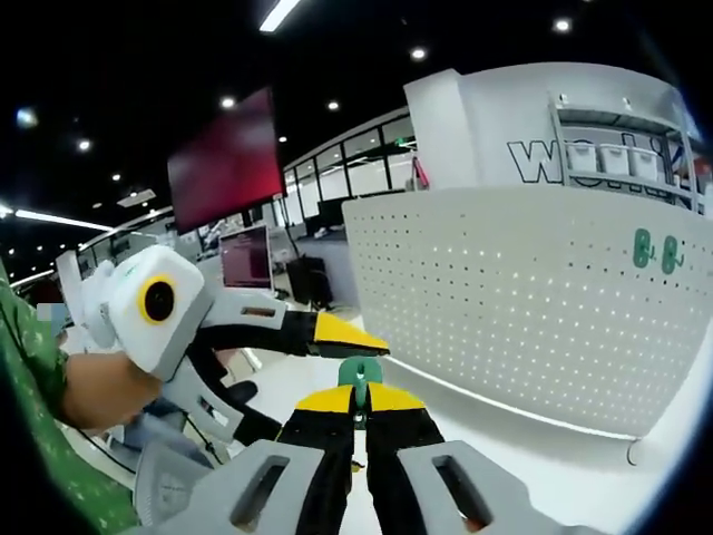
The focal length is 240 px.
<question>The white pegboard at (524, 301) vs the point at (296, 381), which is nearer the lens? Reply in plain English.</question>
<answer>The nearer one is the white pegboard at (524, 301).</answer>
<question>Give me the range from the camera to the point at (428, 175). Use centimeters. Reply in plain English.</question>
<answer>It's 249.7cm away.</answer>
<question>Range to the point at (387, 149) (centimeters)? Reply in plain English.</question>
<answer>Somewhere near 356.5cm.</answer>
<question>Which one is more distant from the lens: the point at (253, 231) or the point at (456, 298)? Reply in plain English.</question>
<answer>I'd go with the point at (253, 231).</answer>
